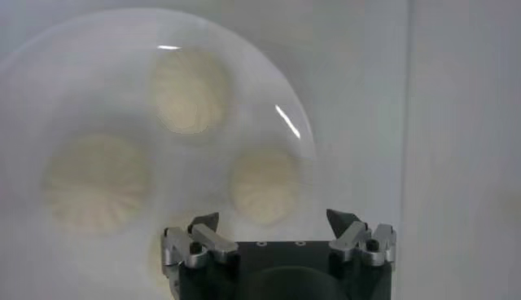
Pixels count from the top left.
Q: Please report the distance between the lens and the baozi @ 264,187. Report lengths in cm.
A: 30.5
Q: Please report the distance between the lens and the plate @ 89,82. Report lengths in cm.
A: 23.1
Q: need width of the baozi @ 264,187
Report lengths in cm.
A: 8.2
